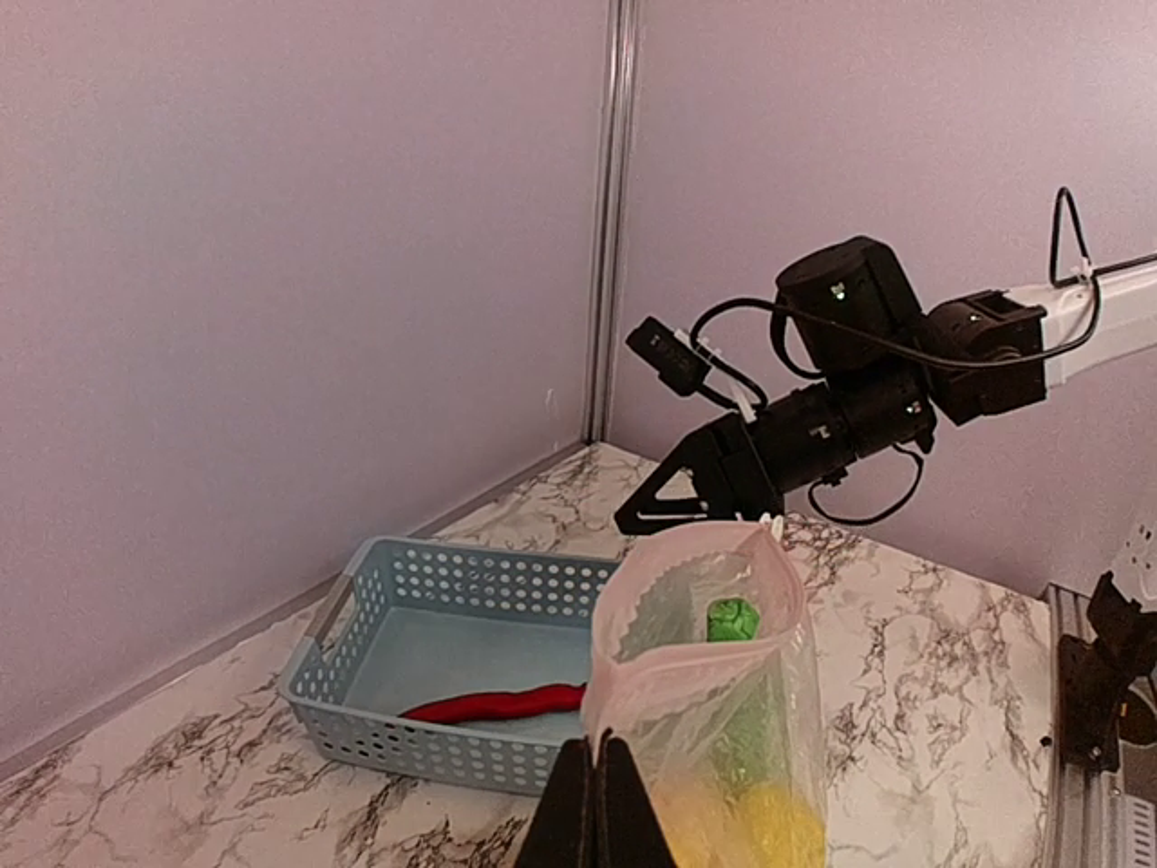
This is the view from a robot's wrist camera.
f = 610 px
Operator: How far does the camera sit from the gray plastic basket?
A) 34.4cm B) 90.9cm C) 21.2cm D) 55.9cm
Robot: D)
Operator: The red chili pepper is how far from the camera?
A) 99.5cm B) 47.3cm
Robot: B)
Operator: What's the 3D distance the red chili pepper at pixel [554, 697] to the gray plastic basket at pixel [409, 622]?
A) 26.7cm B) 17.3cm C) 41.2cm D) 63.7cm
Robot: B)
